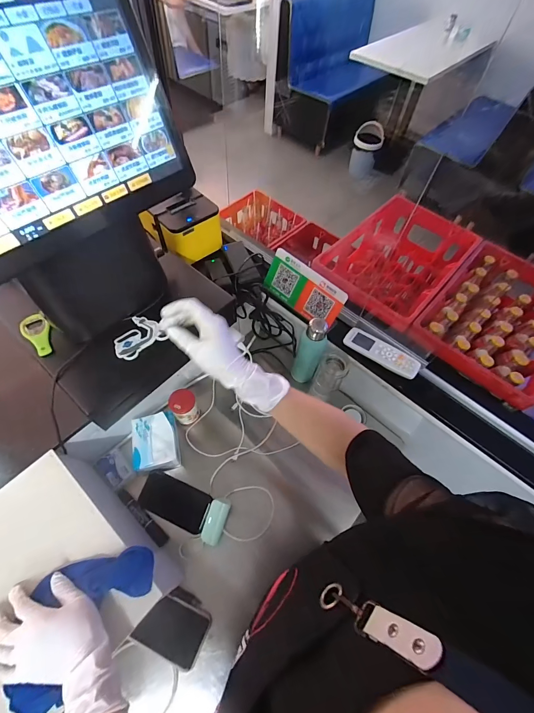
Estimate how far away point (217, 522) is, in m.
0.60
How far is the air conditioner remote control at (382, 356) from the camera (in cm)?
65.5
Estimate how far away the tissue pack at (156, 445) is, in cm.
66.2
